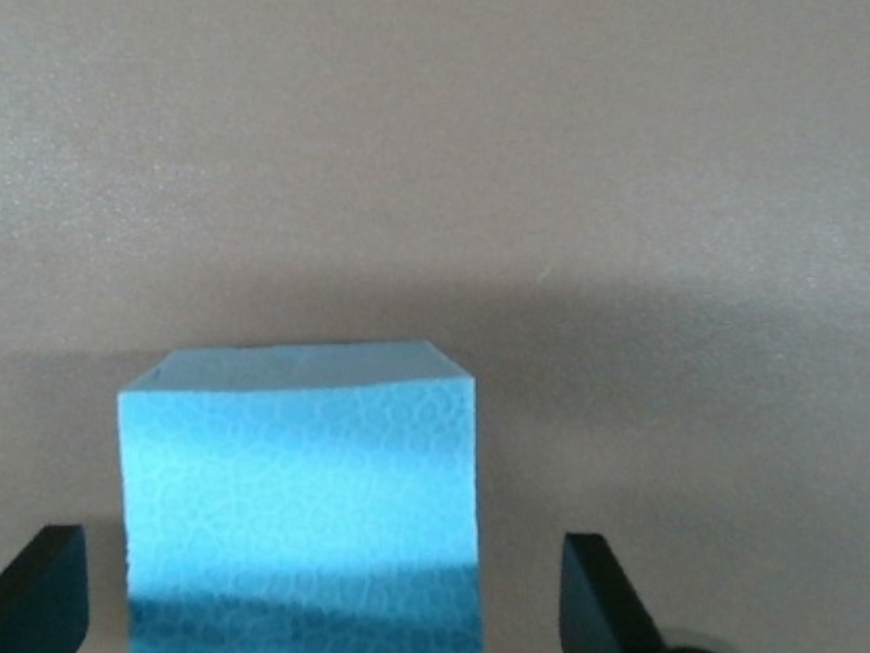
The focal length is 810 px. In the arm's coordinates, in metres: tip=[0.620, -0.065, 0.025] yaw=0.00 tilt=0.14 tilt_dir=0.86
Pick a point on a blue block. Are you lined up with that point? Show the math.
Blue block: pixel (301, 476)
Where the gripper would land: (325, 581)
Offset right in the image ~ -0.004 m
Offset up in the image ~ 0.031 m
Image right, in the arm's axes = (cos(yaw), sin(yaw)) = (cos(0.00), sin(0.00)) = (1.000, 0.000)
Image up, in the arm's axes = (-sin(yaw), cos(yaw)) = (0.000, 1.000)
Move = offset right * image right + offset up * image up = -0.004 * (1.000, 0.000) + 0.031 * (0.000, 1.000) = (-0.004, 0.031) m
New position = tip + move = (0.620, -0.065) + (-0.004, 0.031) = (0.616, -0.034) m
Distance to move = sqrt((-0.004)**2 + 0.031**2) = 0.031 m
Lined up (within 0.02 m)? 0.031 >= 0.02, so no
